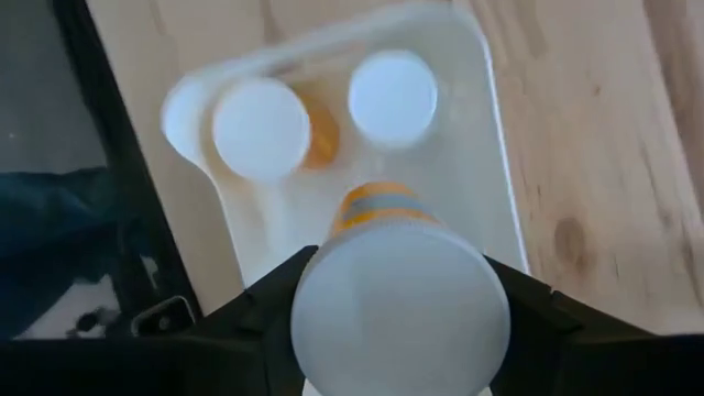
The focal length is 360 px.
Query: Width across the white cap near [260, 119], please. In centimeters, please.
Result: About 4.4 cm, judging by the image.
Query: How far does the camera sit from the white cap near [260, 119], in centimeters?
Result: That's 15.7 cm.
